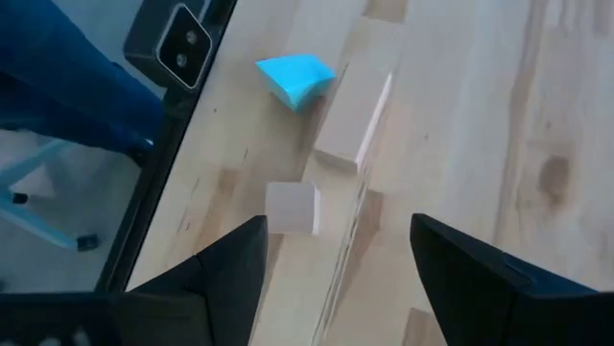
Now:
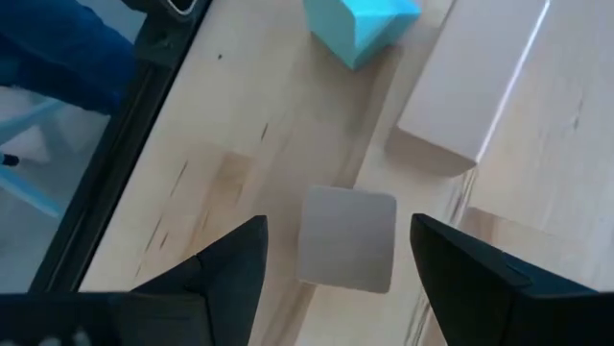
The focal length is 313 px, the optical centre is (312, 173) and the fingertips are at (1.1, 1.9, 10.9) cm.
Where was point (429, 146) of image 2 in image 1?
[332, 155]
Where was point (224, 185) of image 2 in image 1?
[222, 189]
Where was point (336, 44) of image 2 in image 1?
[284, 100]
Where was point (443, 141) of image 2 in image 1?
[338, 152]
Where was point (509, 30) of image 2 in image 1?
[372, 86]
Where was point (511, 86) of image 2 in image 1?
[376, 116]
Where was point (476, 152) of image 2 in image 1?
[355, 157]
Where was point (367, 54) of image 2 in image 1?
[303, 104]
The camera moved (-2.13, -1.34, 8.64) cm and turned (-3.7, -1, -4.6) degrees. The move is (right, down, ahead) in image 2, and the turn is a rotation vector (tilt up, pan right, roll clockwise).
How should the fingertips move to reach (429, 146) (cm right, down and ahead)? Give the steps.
In image 1: (332, 155)
Lens distortion: small
Corrected for the turn = (332, 155) rotated by (3.7, 1, 4.6) degrees = (340, 136)
Shift in x = 340 - 429 = -89 px
Pixels from centre = 340 - 312 = 28 px
Depth = (focal length * move right - pixels from centre * move ahead) / shift = (313 * (-2.13) - 28 * 8.64) / (-89) = (-666.69 - 241.92) / (-89) = -908.61 / (-89) = 10.2 cm
Right of the camera = (x - centre x) * depth / focal length = (429 - 312) * 10.2 / 313 = 3.8 cm
Down from the camera = (y - centre y) * depth / focal length = (146 - 173) * 10.2 / 313 = -0.9 cm
From the fingertips = (right, down, depth) - fingertips = (3.8, -0.9, 10.2) - (1.1, 1.9, 10.9) = (2.7, -2.8, -0.7) cm
If I closed now, would that point be between the fingertips? no
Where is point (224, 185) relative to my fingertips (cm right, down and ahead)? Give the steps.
In image 1: (222, 189)
Lens distortion: small
Corrected for the turn = (222, 189) rotated by (3.7, 1, 4.6) degrees = (228, 162)
Shift in y = 162 - 185 = -23 px
Pixels from centre = 162 - 173 = -11 px
Depth = (focal length * move down - pixels from centre * move ahead) / shift = (313 * (-1.34) - (-11) * 8.64) / (-23) = (-419.42 - (-95.04)) / (-23) = -324.38 / (-23) = 14.1 cm
Right of the camera = (x - centre x) * depth / focal length = (224 - 312) * 14.1 / 313 = -4.0 cm
Down from the camera = (y - centre y) * depth / focal length = (185 - 173) * 14.1 / 313 = 0.5 cm
From the fingertips = (right, down, depth) - fingertips = (-4.0, 0.5, 14.1) - (1.1, 1.9, 10.9) = (-5.1, -1.4, 3.2) cm
If I closed now, would that point be between the fingertips? no
